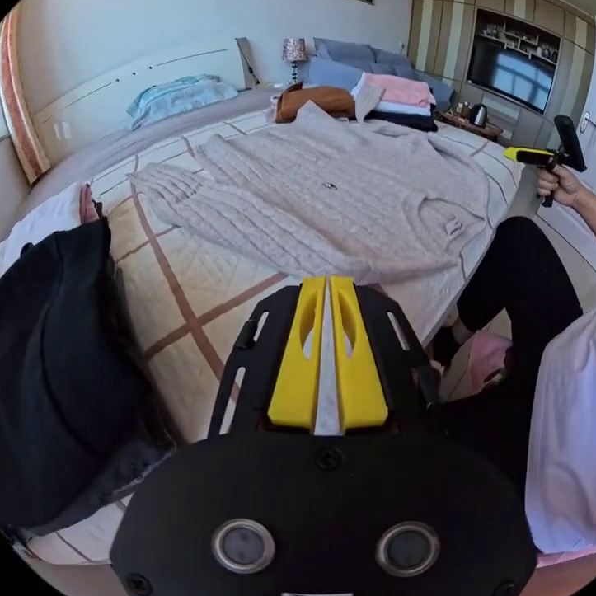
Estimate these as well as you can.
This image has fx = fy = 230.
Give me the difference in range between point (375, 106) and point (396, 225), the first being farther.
34.3 centimetres.
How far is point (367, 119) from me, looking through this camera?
71.2 centimetres.
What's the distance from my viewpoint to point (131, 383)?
12.1 centimetres.
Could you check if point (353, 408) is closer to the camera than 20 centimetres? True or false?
True.
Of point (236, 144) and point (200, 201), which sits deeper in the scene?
Point (236, 144).
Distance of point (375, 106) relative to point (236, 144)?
57.2 centimetres.
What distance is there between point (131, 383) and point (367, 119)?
102.4 centimetres.
